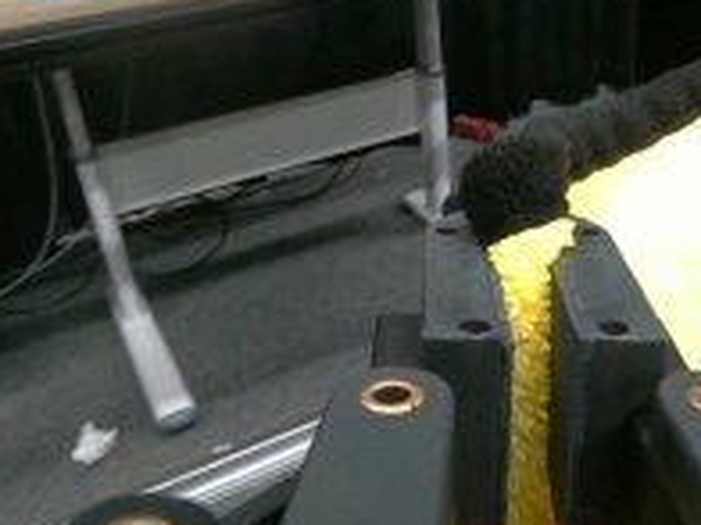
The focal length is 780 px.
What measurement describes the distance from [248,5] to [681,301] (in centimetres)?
89.9

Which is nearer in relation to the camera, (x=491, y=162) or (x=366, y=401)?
(x=366, y=401)

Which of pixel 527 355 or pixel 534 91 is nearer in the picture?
pixel 527 355

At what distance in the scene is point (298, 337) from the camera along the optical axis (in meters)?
1.580

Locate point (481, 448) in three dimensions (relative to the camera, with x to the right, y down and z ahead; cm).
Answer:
(1.4, 1.9, 8.0)

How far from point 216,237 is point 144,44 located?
1.053 metres

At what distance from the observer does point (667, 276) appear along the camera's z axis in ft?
0.383

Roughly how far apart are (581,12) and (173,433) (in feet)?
5.805

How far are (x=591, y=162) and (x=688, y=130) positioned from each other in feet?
0.079

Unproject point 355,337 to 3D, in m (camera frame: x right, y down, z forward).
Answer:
(0.015, 0.148, 1.557)

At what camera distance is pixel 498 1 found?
218.9cm

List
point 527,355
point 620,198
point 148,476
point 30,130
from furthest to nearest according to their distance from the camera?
1. point 30,130
2. point 148,476
3. point 620,198
4. point 527,355

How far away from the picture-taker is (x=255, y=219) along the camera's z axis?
1997 millimetres

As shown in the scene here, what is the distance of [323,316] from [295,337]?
0.084 metres

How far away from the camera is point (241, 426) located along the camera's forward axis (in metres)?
1.388

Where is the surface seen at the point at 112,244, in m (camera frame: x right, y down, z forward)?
(-0.456, -0.037, 1.559)

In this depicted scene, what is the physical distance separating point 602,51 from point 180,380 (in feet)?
5.782

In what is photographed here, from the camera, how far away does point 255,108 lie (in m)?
1.619

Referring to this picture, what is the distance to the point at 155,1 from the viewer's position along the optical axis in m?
0.997

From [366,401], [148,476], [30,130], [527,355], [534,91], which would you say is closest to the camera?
[366,401]

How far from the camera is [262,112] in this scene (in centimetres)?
162.4

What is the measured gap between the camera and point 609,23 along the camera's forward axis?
2.410 m
